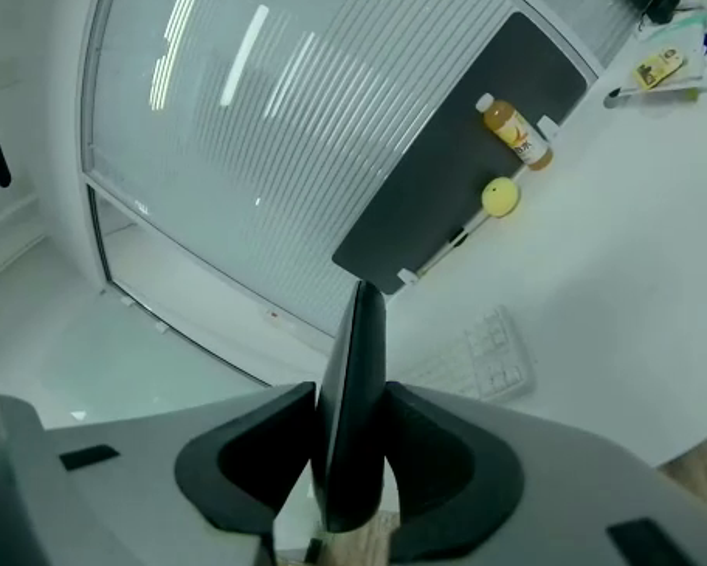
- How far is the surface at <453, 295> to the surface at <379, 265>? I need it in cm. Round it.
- 23 centimeters
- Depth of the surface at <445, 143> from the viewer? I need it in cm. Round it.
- 42 centimeters
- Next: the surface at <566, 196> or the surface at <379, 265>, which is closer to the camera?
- the surface at <566, 196>
